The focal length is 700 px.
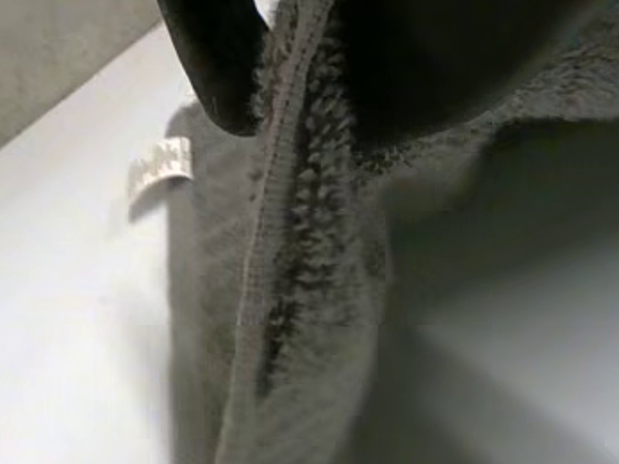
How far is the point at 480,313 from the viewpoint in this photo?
22.9 centimetres

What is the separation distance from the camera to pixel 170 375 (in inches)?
10.88

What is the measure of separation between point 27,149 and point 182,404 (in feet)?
1.343

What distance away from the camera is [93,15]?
649 mm

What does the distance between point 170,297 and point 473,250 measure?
140mm

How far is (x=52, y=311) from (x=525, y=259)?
0.241m

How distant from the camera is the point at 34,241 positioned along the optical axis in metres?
0.436

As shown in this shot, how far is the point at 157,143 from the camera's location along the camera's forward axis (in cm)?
44.9

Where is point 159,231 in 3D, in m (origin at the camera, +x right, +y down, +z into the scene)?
(-0.079, -0.001, 0.367)

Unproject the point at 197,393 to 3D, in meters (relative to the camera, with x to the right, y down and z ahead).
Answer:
(-0.042, 0.060, 0.263)

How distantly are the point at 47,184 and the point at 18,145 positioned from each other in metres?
0.144

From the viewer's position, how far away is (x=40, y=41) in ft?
2.076

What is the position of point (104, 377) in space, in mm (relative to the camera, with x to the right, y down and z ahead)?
(-87, 61, 295)

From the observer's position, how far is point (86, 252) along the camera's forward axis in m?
0.387

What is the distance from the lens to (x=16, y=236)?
0.457 m

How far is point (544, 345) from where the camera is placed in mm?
211
